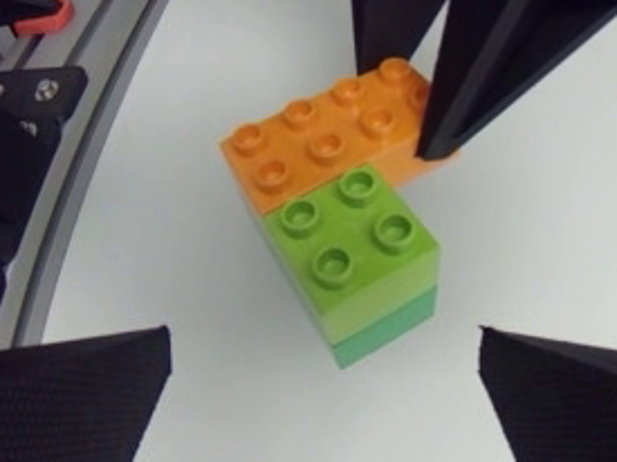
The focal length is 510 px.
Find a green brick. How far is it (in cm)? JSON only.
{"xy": [355, 245], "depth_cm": 11.8}
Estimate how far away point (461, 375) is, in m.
0.209
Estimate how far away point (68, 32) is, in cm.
27.4
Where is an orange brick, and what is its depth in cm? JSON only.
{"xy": [339, 131], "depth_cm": 14.1}
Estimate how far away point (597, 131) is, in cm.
28.3
